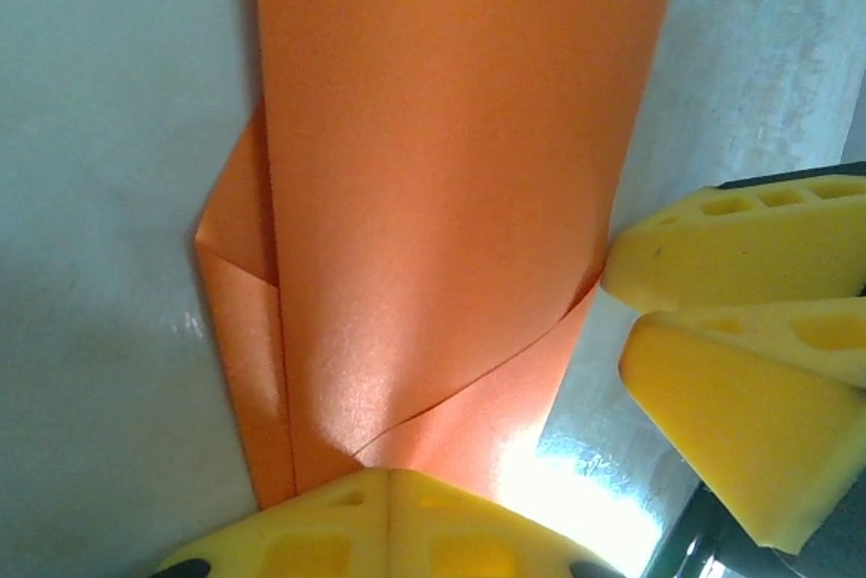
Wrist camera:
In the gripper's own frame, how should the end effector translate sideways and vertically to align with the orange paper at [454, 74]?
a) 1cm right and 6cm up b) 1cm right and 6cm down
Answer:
a
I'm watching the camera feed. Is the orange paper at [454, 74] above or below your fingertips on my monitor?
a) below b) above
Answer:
b
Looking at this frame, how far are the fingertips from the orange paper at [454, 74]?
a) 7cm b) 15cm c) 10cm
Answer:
a
